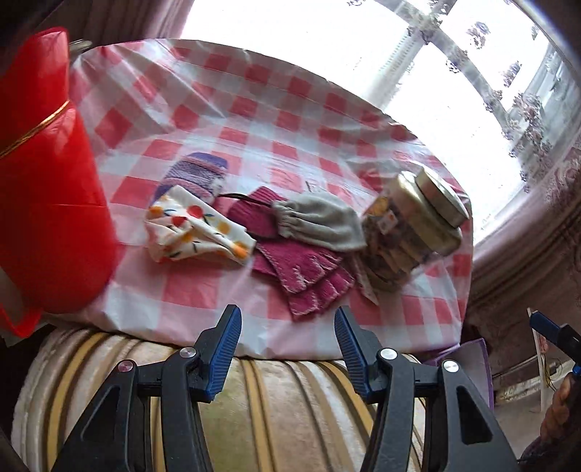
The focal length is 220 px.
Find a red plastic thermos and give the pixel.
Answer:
(40, 174)

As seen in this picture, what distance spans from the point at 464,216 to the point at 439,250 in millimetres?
58

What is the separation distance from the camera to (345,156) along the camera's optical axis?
0.53 meters

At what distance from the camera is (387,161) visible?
1.704 feet

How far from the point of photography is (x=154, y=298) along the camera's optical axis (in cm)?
19.0

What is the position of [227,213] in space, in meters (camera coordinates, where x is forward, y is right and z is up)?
(0.271, -0.073, 0.046)

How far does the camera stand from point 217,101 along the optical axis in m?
0.41

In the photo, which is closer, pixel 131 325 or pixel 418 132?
pixel 131 325

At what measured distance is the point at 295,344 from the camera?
224mm

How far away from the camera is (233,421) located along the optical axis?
11.8 cm

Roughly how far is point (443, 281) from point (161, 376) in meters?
0.53

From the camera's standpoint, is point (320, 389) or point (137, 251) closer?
point (320, 389)

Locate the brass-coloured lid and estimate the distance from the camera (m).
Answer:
(442, 198), 0.215 m

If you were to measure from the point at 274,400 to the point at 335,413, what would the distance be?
0.05m

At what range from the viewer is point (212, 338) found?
0.09 meters

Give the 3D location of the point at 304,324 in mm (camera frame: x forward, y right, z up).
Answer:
(242, 20, -83)

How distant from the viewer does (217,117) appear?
1.360 ft

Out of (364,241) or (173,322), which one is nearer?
(173,322)

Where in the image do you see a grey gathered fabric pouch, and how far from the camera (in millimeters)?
(320,222), 293 millimeters

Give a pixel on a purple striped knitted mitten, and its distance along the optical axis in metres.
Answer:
[196, 174], 0.272 metres

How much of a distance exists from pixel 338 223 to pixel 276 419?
0.25m
